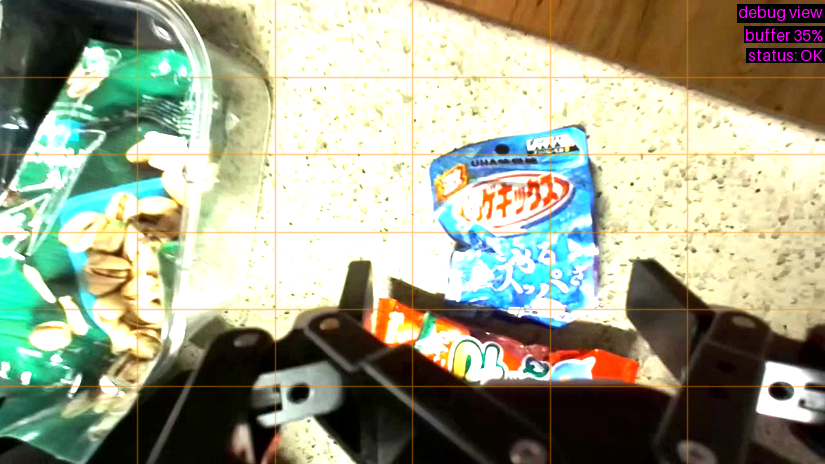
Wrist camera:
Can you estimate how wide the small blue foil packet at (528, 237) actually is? 0.070 meters
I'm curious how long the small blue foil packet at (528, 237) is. 0.100 meters
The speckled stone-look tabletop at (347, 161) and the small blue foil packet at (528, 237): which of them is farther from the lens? the speckled stone-look tabletop
